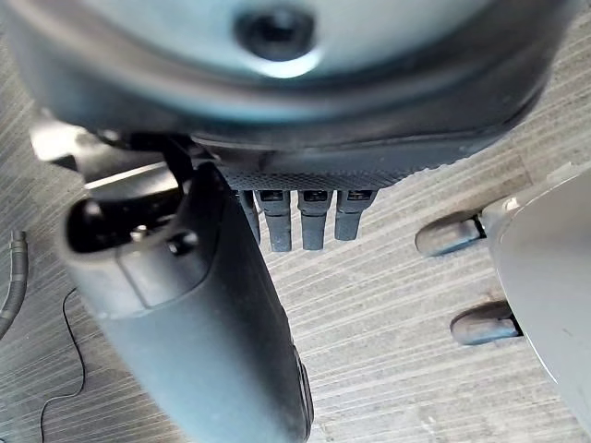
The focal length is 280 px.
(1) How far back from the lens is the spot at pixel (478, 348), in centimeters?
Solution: 53.5 centimeters, roughly.
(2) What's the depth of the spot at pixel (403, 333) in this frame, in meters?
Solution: Looks like 0.576 meters.
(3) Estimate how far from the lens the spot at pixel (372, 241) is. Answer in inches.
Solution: About 22.5 inches from the camera.
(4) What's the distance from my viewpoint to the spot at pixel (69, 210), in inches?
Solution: The camera is 1.8 inches from the spot at pixel (69, 210).
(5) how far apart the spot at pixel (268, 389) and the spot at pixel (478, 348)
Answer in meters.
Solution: roughly 0.624 meters
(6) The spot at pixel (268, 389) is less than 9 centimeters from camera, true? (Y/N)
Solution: Y
